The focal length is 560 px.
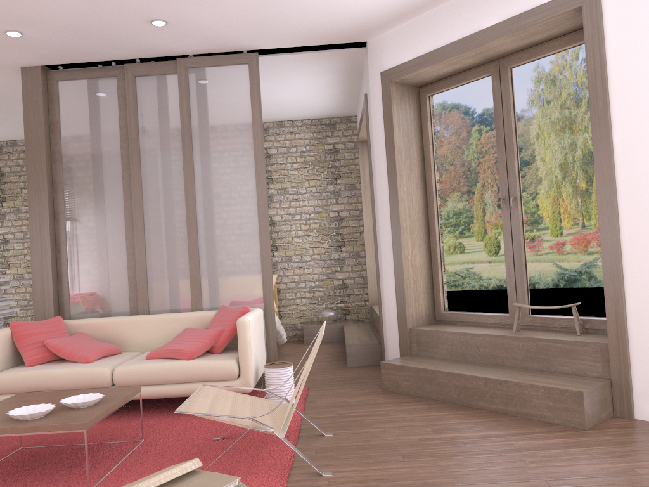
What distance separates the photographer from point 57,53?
5244 mm

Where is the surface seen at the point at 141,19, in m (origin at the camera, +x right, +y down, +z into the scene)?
(-1.51, -1.85, 4.66)

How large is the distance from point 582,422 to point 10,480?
3446 mm

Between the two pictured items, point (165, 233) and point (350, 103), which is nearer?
point (165, 233)

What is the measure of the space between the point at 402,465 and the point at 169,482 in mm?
1455

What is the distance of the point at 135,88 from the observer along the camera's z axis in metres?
5.56

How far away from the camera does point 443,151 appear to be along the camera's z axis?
17.2 feet

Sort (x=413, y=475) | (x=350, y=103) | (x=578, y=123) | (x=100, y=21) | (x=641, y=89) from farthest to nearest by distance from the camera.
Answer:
(x=350, y=103) → (x=100, y=21) → (x=578, y=123) → (x=641, y=89) → (x=413, y=475)

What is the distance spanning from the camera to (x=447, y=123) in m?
5.19

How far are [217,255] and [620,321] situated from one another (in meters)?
3.49

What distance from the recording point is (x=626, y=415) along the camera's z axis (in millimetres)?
3662

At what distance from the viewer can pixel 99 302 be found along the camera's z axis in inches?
219

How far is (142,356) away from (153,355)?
341 mm

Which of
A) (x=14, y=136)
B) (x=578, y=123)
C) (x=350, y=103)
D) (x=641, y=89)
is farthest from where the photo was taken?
(x=14, y=136)

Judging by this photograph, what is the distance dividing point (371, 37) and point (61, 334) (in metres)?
3.96

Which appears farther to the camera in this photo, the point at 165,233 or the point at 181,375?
the point at 165,233

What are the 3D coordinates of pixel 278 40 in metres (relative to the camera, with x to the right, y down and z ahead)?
(-0.43, -1.91, 5.27)

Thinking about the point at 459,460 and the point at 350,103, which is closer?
the point at 459,460

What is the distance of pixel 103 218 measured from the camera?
18.3ft

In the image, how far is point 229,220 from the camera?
5460 millimetres

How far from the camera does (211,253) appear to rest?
5.46m

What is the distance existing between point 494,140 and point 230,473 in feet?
11.1

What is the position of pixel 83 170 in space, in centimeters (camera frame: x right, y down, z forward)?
(-240, -72, 560)
